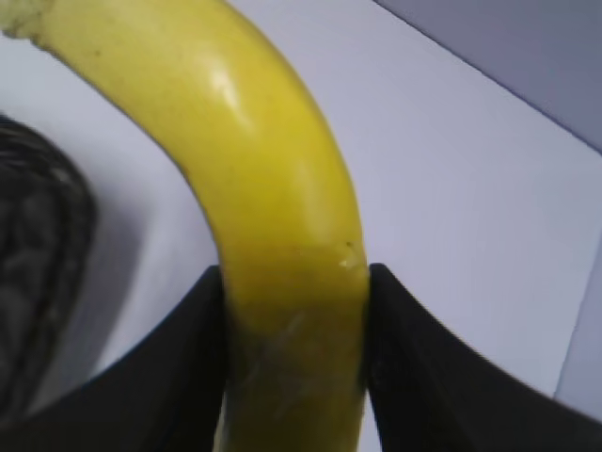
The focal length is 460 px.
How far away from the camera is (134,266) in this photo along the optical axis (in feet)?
0.861

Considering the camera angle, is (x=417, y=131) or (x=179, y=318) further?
(x=417, y=131)

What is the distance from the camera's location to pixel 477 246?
0.344 metres

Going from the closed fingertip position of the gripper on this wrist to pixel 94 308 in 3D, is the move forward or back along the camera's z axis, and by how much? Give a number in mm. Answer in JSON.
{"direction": "forward", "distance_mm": 135}

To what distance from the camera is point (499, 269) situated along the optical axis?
351mm

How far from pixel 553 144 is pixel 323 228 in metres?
0.344

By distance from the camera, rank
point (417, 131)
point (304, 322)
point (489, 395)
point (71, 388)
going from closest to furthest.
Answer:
point (489, 395) < point (304, 322) < point (71, 388) < point (417, 131)

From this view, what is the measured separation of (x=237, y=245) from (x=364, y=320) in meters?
0.034

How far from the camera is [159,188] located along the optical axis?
0.873 ft

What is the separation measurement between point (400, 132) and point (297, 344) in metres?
0.251

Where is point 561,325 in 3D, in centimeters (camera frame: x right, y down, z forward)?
(20.7, 9.3, 37.4)

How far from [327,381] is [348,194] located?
0.126 feet

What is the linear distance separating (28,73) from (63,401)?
229mm

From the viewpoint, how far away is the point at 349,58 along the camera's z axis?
306 mm

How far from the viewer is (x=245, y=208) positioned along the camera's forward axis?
0.085m

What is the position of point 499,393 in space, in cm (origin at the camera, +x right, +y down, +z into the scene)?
(2.9, 2.7, 6.8)

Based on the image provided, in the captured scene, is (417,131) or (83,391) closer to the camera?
(83,391)

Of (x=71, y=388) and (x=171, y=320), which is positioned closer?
(x=171, y=320)

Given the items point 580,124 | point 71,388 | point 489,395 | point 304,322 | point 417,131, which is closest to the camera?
point 489,395

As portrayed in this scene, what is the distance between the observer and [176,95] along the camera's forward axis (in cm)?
8.1

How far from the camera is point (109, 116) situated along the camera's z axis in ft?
0.840

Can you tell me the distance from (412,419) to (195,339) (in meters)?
0.040

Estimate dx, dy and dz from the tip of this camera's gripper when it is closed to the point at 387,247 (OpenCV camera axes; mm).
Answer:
(59, 1, 197)

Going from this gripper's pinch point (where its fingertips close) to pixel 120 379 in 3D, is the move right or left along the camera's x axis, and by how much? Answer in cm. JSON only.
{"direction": "left", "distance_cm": 2.7}

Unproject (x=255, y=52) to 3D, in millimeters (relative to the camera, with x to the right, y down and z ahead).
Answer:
(-9, -28, 84)

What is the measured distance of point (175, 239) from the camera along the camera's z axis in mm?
270

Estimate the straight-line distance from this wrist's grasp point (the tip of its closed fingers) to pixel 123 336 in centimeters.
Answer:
17.9
